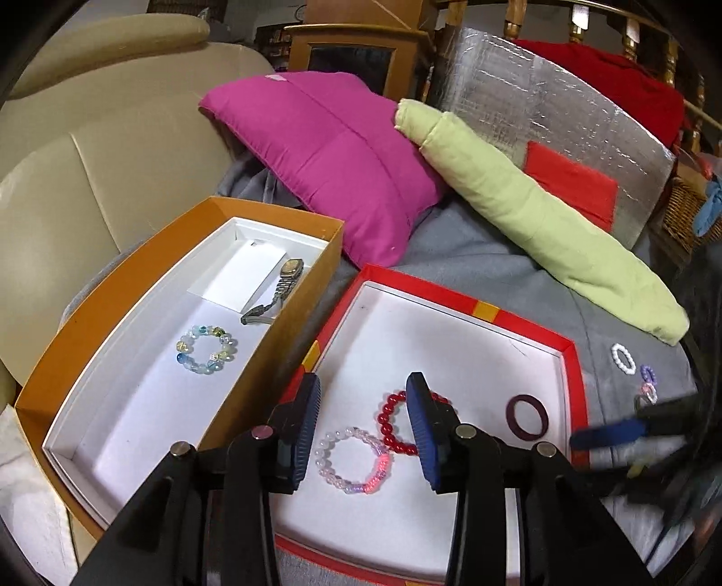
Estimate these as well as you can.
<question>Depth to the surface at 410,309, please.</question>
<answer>Somewhere near 11.5 inches.</answer>
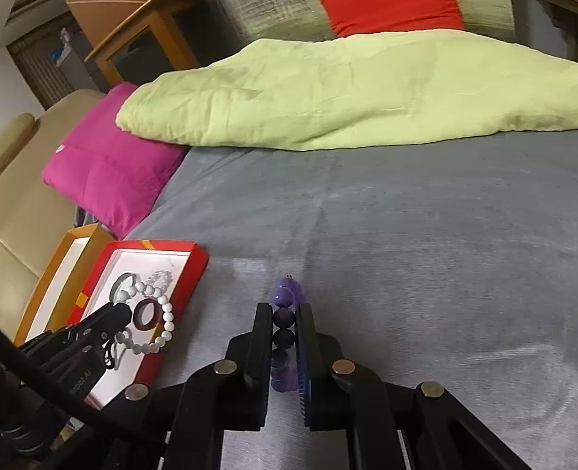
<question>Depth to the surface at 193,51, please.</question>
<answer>Somewhere near 31.6 inches.</answer>
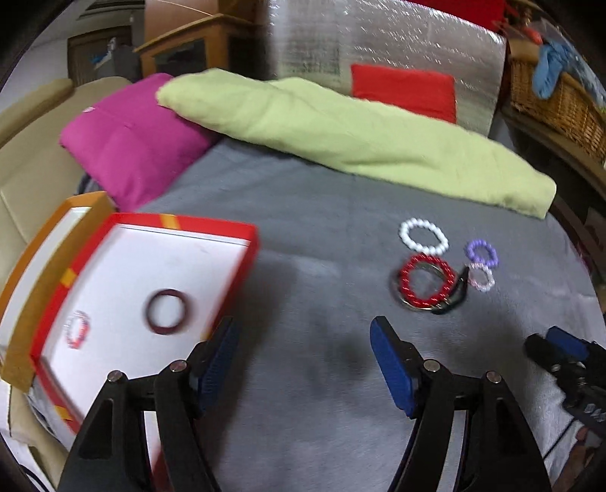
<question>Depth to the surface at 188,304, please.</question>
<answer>Somewhere near 7.6 inches.</answer>
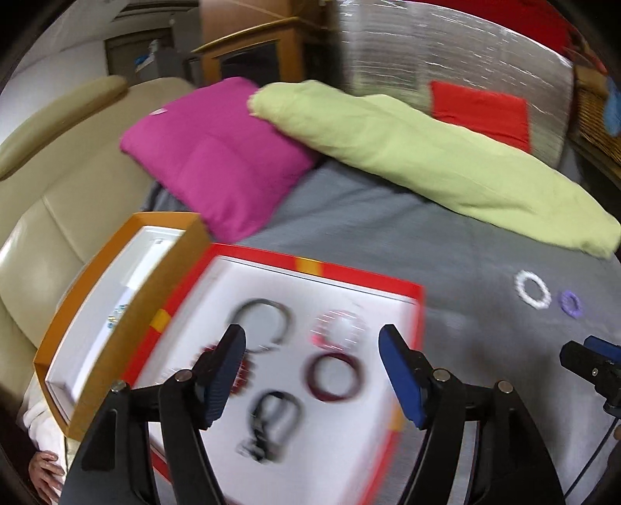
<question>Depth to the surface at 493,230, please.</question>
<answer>Somewhere near 12.4 inches.</answer>
